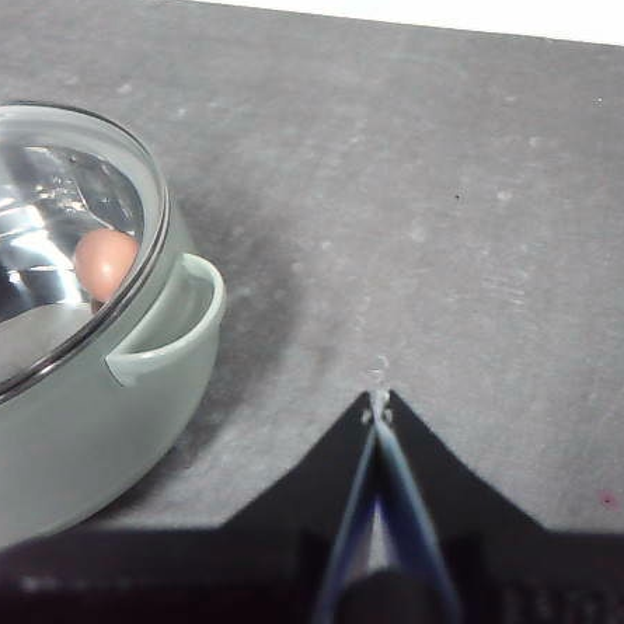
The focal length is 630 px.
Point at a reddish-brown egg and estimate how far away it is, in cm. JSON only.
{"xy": [105, 262], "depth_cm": 38.9}
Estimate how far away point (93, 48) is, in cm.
71.8
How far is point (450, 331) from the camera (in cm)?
44.8
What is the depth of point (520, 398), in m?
0.411
